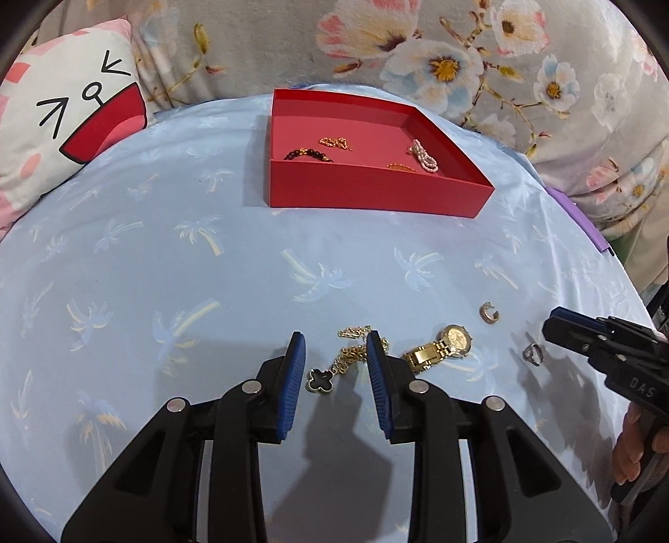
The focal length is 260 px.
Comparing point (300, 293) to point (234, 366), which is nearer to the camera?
point (234, 366)

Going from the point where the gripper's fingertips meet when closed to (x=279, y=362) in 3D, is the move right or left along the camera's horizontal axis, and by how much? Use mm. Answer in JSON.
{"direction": "left", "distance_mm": 22}

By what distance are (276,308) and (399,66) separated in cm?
51.1

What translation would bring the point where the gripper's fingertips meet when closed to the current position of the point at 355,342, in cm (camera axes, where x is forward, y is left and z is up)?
(1.4, -1.2, -0.7)

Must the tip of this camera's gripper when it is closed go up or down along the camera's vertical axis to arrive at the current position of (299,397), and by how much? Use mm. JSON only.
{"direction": "down", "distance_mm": 29}

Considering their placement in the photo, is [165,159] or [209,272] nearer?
[209,272]

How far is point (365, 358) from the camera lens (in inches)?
5.41

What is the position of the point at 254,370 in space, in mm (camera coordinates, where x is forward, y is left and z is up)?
(123, 42, -52)

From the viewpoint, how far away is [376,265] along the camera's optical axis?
0.192 m

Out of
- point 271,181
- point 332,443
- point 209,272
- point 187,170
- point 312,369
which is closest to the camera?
point 332,443

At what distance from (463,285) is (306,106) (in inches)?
13.84

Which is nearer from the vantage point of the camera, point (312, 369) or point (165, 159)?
point (312, 369)

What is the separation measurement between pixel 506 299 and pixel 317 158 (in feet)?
0.835

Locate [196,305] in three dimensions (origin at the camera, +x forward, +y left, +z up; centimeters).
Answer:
(14.1, 8.5, -2.1)

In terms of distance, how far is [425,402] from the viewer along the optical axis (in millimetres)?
67

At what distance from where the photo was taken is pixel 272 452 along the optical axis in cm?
9.5

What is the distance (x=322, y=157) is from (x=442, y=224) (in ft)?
0.513

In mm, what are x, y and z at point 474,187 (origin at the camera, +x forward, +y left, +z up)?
(236, -149, 90)

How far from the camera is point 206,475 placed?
0.262ft

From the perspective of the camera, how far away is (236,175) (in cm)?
25.2

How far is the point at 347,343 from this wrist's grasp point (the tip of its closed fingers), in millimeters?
16

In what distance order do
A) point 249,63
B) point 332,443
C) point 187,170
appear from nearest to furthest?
point 332,443 < point 187,170 < point 249,63

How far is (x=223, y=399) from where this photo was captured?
0.068 meters

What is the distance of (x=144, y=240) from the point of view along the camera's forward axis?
167 millimetres

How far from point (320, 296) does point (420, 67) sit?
505 mm

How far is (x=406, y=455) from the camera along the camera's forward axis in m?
0.102

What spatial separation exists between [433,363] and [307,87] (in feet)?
1.685
